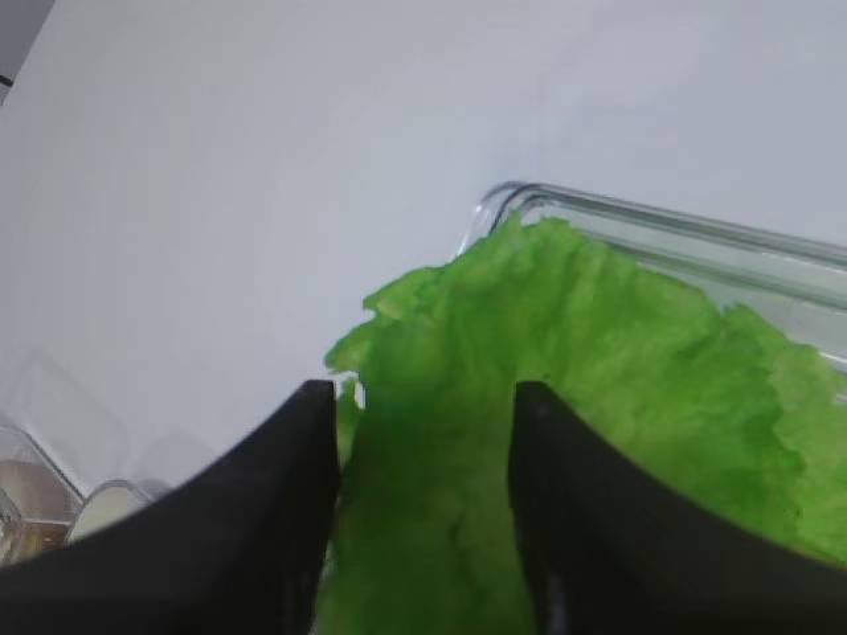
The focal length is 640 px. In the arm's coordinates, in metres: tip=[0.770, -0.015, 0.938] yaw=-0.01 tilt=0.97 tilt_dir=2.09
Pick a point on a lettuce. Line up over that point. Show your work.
Lettuce: at (582, 398)
Going straight down, the gripper lands at: (433, 477)
Error right in the picture: about 0.016 m
Error up in the picture: about 0.021 m
Picture right, in the arm's axes = (cos(yaw), sin(yaw)) = (cos(-0.01), sin(-0.01)) = (1.000, -0.010)
Picture up, in the arm's axes = (-sin(yaw), cos(yaw)) = (0.010, 1.000)
Move = error right * picture right + error up * picture up = 0.016 * (1.000, -0.010) + 0.021 * (0.010, 1.000) = (0.016, 0.021) m
New position = tip + move = (0.770, -0.015) + (0.016, 0.021) = (0.786, 0.006) m
Length of the move = sqrt(0.016^2 + 0.021^2) = 0.026 m
Lined up before the move (within 0.02 m)? 0.026 >= 0.02, so no
